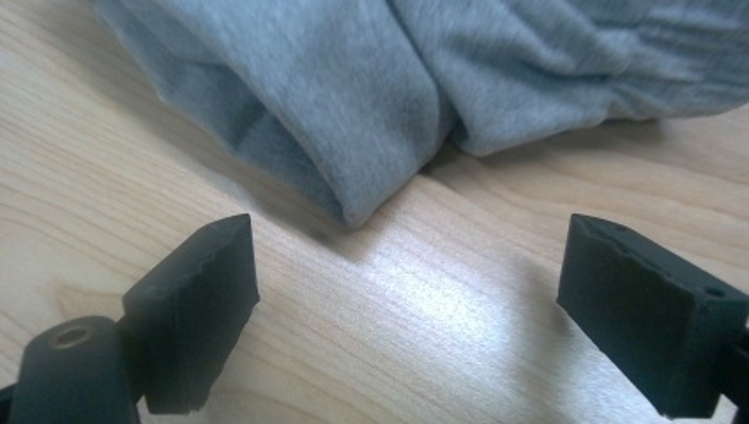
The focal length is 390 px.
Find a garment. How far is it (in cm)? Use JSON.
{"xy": [371, 80], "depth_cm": 10.0}
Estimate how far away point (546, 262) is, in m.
0.11
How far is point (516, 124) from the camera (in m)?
0.11
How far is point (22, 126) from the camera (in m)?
0.14
